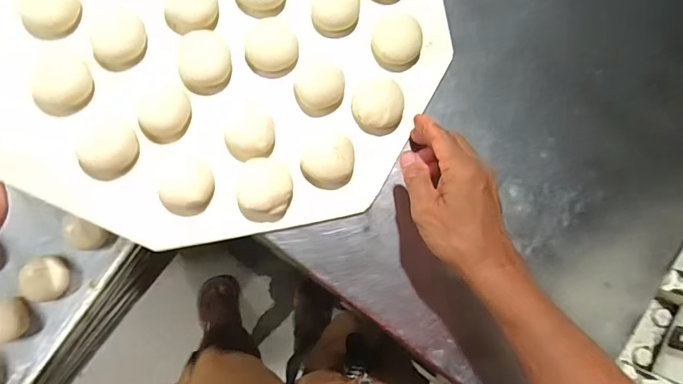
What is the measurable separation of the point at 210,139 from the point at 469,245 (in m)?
0.25

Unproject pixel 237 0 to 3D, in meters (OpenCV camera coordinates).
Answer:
(-0.099, -0.184, 0.416)

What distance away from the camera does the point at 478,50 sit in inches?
18.00

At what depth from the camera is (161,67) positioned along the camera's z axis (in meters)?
0.41

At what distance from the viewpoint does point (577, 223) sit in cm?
45.3

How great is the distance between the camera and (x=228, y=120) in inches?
16.00

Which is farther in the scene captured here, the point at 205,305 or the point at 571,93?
the point at 205,305

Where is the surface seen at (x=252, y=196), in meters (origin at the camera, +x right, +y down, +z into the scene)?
(-0.081, 0.004, 0.396)

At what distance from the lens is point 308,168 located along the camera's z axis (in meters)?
0.40

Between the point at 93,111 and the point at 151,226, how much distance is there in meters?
0.12

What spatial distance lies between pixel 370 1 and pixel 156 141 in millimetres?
249

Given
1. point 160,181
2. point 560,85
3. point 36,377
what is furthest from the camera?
point 36,377

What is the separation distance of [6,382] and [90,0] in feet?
1.46

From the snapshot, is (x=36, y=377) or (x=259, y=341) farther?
(x=259, y=341)

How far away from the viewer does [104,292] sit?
0.53m

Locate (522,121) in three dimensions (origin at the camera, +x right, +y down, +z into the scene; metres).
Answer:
(0.192, -0.075, 0.460)

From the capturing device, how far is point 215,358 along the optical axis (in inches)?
26.71

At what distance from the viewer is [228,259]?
1.18 meters

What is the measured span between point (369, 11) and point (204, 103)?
0.19m

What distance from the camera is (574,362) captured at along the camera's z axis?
1.000ft

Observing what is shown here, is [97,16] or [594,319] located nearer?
[97,16]

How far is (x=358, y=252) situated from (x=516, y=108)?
0.23 m

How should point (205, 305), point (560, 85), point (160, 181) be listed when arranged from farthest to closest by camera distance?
point (205, 305) → point (560, 85) → point (160, 181)
